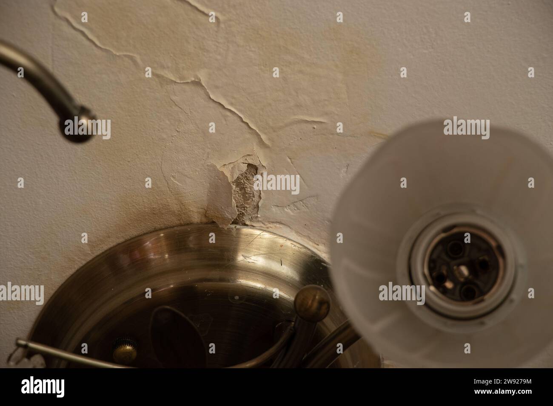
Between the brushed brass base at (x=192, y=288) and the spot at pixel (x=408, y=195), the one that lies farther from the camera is the brushed brass base at (x=192, y=288).
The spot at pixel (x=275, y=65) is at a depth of 10.9 inches.
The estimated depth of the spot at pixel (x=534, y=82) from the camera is 10.7 inches.
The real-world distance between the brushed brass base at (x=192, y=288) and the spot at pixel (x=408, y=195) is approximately 4.6 inches.
